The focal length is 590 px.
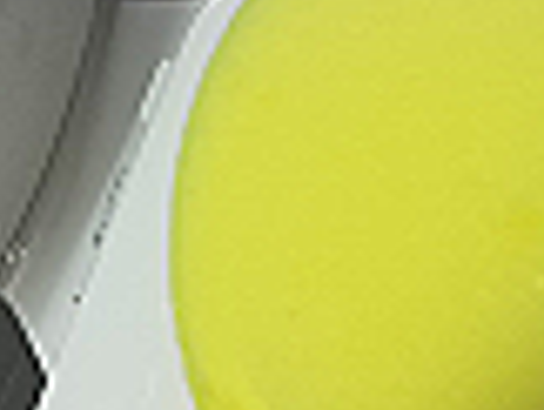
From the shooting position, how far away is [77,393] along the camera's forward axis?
0.282 metres

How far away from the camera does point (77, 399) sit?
28.2 cm

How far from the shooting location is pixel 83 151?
0.380 meters

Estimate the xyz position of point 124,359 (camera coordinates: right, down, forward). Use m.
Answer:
(-0.068, 0.071, 0.265)

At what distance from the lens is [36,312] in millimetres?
391

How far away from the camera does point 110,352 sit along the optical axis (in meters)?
0.272

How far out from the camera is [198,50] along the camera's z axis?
0.272 metres

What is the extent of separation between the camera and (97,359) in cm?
27.7

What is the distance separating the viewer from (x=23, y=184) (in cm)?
38.5

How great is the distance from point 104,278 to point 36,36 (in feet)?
0.534

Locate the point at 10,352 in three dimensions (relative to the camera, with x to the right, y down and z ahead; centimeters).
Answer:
(-32.1, 18.2, 71.0)

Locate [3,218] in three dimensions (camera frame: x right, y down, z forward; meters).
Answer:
(-0.178, 0.009, 0.390)

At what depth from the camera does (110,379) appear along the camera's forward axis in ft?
0.884
